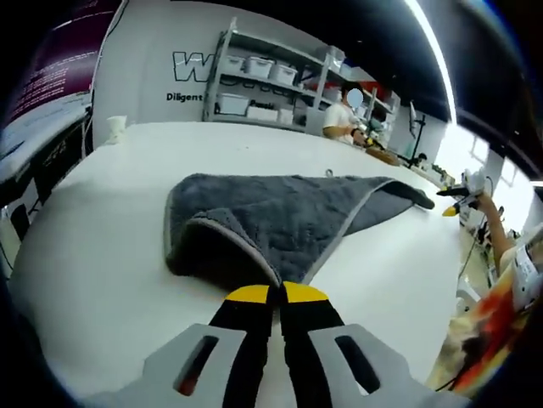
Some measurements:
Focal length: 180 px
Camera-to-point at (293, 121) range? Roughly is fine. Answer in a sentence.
Relative to the camera, the point at (293, 121) sits at a depth of 2.89 m.
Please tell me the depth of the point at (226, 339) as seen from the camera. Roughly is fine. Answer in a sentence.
From the viewpoint of this photo, the point at (226, 339) is 0.06 m away.
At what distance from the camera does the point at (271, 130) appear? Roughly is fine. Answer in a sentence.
Relative to the camera, the point at (271, 130) sits at a depth of 1.01 m.
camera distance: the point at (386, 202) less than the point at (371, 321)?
nope
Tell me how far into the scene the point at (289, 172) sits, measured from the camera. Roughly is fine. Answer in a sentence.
The point at (289, 172) has a depth from the camera of 0.40 m.
